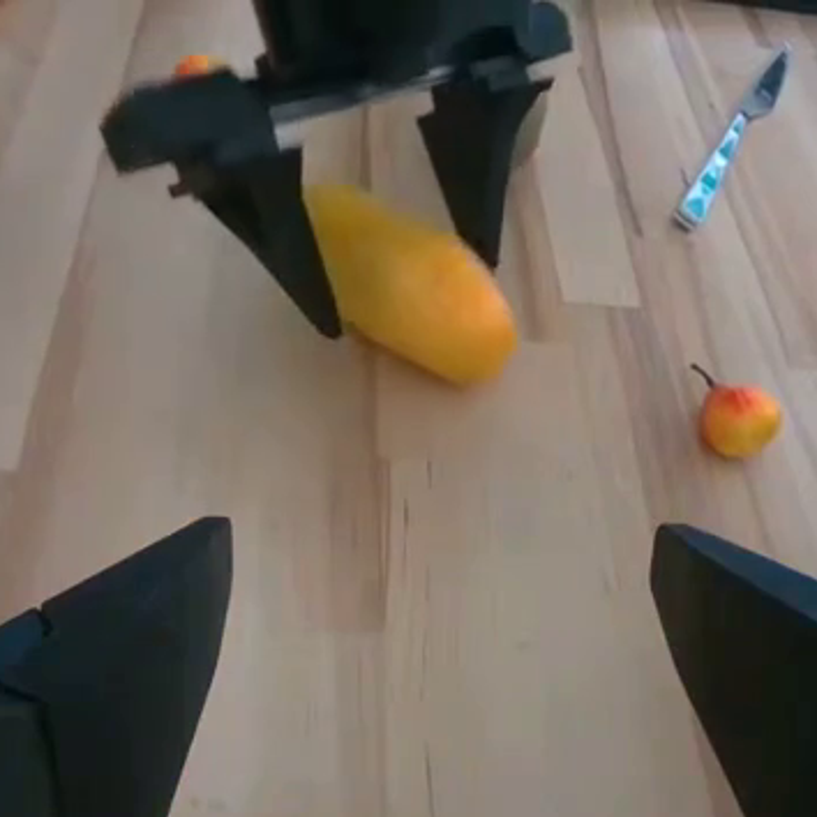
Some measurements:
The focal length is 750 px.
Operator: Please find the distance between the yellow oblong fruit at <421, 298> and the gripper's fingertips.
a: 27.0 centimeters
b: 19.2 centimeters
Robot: b: 19.2 centimeters
